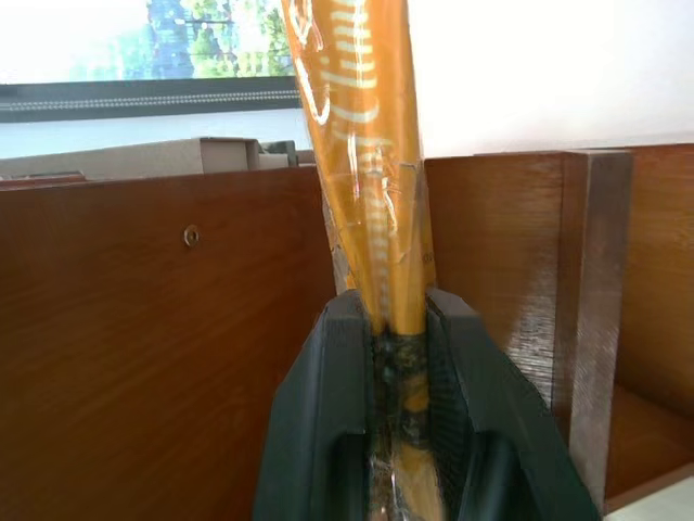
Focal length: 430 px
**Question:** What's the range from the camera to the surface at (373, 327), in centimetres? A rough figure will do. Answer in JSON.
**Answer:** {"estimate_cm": 8}

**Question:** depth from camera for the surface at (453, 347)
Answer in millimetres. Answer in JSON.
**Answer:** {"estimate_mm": 70}

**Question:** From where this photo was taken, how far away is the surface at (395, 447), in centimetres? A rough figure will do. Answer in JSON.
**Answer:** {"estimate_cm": 8}

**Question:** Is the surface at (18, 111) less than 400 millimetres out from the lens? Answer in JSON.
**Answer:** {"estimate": false}

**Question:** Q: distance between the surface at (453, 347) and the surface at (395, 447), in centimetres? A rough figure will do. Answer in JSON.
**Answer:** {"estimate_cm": 3}

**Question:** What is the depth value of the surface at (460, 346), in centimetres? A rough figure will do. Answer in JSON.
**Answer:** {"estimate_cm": 7}

